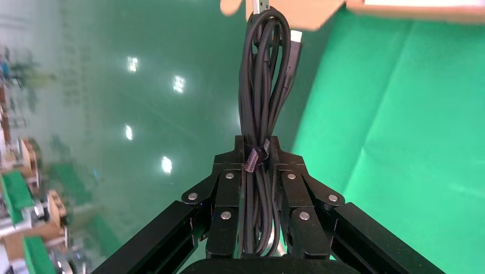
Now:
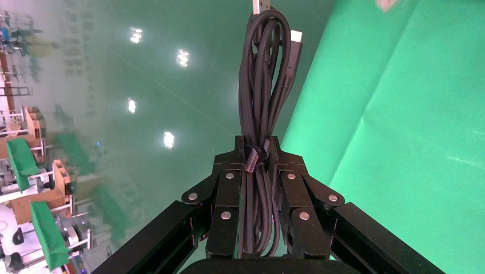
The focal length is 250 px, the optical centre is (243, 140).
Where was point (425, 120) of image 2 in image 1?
[425, 150]
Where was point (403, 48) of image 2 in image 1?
[398, 81]
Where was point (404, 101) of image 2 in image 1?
[403, 131]
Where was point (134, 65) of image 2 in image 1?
[131, 95]
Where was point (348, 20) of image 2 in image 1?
[343, 54]
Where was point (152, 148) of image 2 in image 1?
[150, 174]
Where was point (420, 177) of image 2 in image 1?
[424, 207]
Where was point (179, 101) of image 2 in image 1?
[177, 131]
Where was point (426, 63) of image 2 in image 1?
[421, 95]
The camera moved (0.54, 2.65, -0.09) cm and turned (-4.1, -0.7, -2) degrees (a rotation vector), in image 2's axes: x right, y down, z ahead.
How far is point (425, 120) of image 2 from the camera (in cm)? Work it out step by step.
Same point in image 1: (425, 150)
Lens distortion: small
Corrected for the turn = (425, 150) rotated by (4.1, 0.7, 2) degrees = (429, 139)
Disparity in y = 139 - 120 = 19 px
Pixels from centre = 139 - 140 = -1 px
Depth = (focal length * move down - pixels from centre * move ahead) / disparity = (250 * 2.65 - (-1) * (-0.09)) / 19 = (662.5 - 0.09) / 19 = 662.41 / 19 = 34.9 cm
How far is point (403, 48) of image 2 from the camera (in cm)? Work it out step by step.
Same point in image 1: (398, 81)
Lens distortion: small
Corrected for the turn = (398, 81) rotated by (4.1, 0.7, 2) degrees = (408, 67)
Disparity in y = 67 - 48 = 19 px
Pixels from centre = 67 - 140 = -73 px
Depth = (focal length * move down - pixels from centre * move ahead) / disparity = (250 * 2.65 - (-73) * (-0.09)) / 19 = (662.5 - 6.57) / 19 = 655.93 / 19 = 34.5 cm
